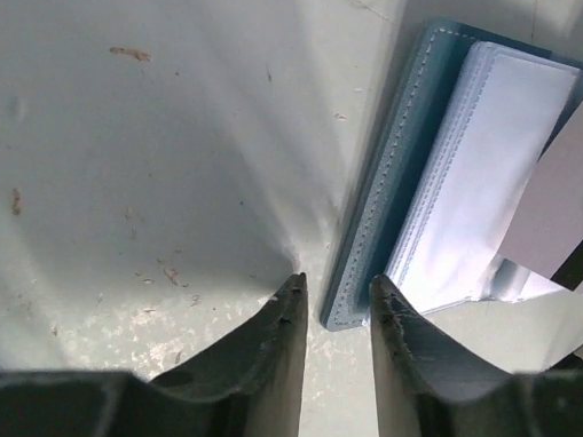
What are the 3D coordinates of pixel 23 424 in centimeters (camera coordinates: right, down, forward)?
(-1.8, 1.4, 3.4)

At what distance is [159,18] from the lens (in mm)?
99

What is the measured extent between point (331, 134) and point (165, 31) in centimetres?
4.9

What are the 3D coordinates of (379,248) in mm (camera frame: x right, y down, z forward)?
(29, 10, 156)

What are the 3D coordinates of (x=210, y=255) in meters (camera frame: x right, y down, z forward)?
(-0.021, 0.010, 0.131)

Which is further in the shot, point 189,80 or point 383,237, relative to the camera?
point 383,237

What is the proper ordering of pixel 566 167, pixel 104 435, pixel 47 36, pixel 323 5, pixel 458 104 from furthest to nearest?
pixel 566 167, pixel 458 104, pixel 323 5, pixel 47 36, pixel 104 435

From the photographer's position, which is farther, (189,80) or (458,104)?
(458,104)

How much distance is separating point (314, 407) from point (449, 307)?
66 mm

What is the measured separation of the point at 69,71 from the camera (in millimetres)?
96

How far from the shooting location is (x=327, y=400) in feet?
0.628

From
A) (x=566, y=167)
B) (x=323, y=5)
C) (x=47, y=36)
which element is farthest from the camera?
(x=566, y=167)

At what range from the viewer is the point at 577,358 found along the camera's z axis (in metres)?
0.319

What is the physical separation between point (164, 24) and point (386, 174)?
73 millimetres

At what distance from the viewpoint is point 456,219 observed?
0.527ft

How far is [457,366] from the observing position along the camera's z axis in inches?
3.07

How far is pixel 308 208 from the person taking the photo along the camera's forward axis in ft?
0.459

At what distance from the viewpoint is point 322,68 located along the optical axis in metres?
0.121

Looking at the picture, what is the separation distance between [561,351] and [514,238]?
0.548ft

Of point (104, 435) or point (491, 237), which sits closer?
point (104, 435)

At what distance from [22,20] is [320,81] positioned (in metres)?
0.063

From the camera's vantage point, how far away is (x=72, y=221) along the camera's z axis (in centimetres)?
11.0
